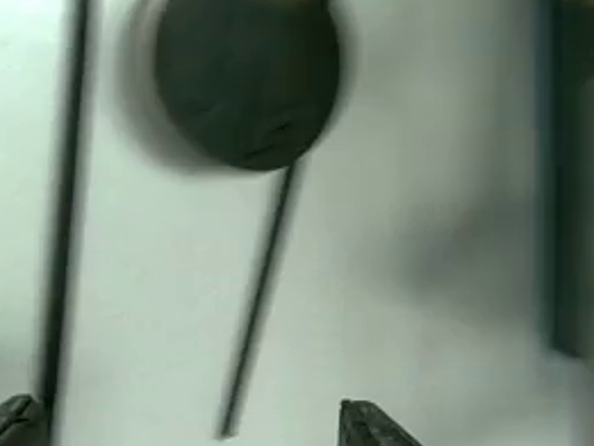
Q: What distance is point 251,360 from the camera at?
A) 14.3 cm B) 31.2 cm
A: B
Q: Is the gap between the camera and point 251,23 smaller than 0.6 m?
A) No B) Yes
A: B
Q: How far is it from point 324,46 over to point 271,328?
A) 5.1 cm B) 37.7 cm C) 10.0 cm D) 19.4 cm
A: C
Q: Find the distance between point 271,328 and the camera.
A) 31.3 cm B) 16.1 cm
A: A
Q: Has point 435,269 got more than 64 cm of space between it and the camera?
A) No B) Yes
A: A
